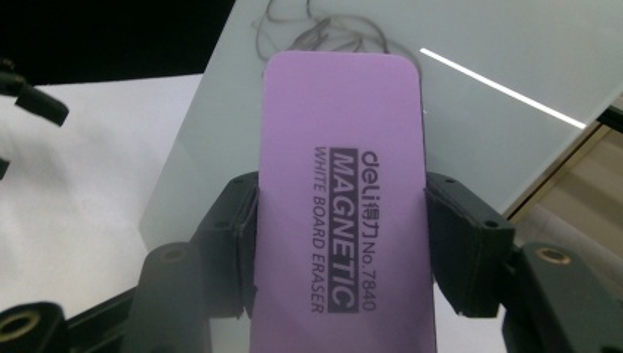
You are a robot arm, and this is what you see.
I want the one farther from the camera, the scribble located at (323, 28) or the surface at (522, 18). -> scribble located at (323, 28)
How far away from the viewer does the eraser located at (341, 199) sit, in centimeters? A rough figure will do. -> 9
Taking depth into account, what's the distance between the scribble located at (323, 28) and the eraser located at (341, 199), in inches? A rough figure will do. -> 5
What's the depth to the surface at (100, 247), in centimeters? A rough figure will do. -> 28
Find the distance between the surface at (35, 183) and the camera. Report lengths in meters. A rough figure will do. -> 0.32
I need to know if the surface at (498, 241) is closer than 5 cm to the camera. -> No.
